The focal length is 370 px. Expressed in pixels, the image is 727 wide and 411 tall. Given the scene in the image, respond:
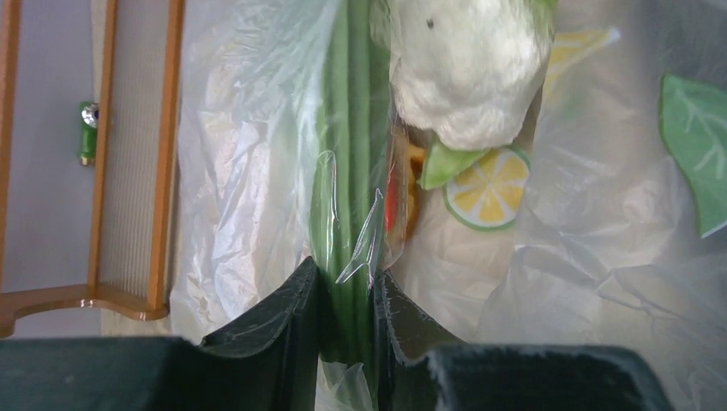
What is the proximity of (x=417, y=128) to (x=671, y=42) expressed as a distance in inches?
6.08

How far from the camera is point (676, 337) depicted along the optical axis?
206 millimetres

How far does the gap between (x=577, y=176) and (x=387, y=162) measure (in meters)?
0.17

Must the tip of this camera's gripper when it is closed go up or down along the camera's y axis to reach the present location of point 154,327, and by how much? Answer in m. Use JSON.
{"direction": "down", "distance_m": 0.132}

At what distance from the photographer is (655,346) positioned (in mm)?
211

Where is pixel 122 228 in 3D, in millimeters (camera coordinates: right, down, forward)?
(-351, 28, 518)

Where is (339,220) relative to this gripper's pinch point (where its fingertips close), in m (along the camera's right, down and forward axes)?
(-0.001, -0.020, -0.030)

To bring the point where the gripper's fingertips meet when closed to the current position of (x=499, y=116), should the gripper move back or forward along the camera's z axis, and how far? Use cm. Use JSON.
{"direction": "forward", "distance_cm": 6.0}

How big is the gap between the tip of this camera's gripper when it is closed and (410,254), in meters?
0.15

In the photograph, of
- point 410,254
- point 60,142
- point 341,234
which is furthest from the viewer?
point 60,142

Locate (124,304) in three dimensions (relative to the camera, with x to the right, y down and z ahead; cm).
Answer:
(-30.5, 11.9, 45.4)

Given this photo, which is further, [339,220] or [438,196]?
[438,196]

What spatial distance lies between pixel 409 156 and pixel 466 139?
5.5 cm

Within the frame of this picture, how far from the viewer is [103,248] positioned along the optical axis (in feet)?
1.75

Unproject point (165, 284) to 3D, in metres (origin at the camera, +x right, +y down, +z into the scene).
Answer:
(-0.255, 0.095, 0.456)

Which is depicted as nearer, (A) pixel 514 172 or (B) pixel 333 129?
(B) pixel 333 129

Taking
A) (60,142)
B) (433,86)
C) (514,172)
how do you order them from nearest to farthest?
(433,86), (514,172), (60,142)

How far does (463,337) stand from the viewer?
10.56 inches

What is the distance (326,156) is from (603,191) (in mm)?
193

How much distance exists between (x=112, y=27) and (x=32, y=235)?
0.32m

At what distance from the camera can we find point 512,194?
256 millimetres

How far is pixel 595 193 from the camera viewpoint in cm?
23.0

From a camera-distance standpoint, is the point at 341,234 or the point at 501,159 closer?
the point at 341,234

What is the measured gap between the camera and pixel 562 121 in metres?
0.24

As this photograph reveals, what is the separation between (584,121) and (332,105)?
7.47 inches

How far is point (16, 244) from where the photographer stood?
1.489 feet

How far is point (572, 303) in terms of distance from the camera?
234mm
